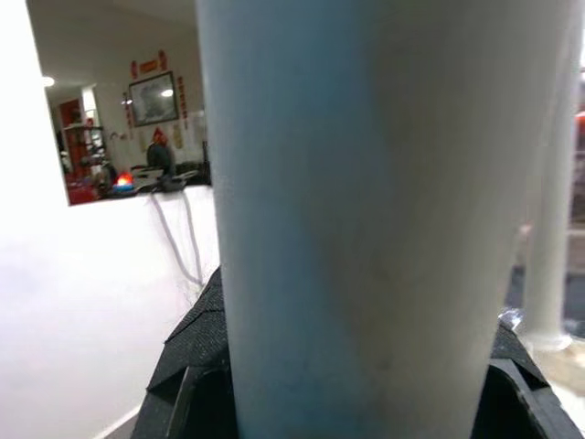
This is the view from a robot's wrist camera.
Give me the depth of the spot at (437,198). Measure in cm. ~4.7 cm
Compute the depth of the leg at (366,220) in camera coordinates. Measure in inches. ~1.9 in
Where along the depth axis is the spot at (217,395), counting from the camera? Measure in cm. ~6.1 cm
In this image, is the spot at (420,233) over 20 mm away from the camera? yep
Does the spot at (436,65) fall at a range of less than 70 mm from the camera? yep
